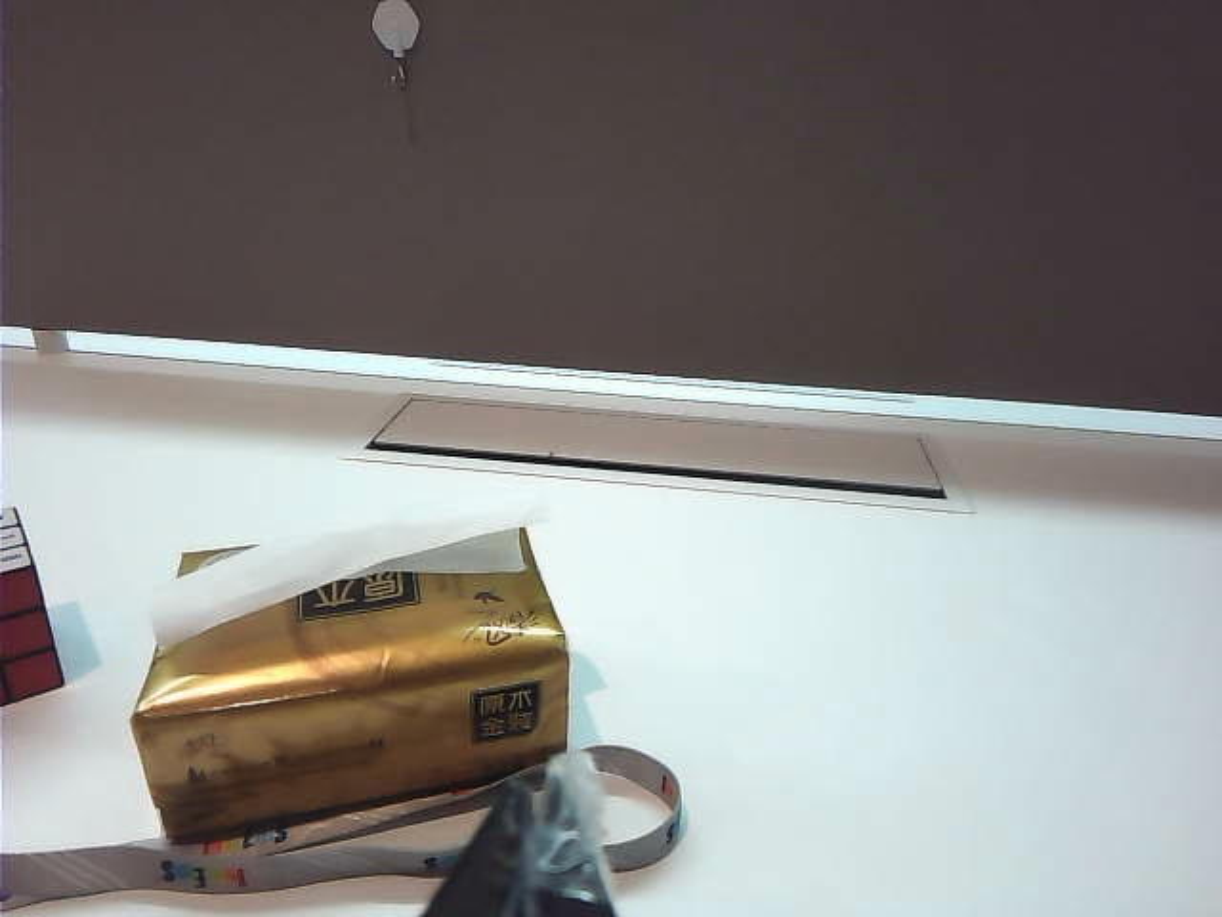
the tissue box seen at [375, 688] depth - 10.9 inches
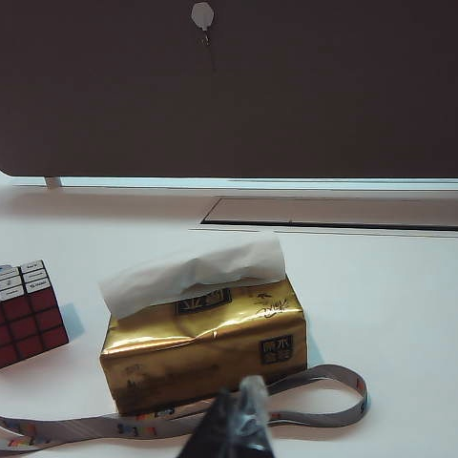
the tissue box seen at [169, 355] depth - 11.0 inches
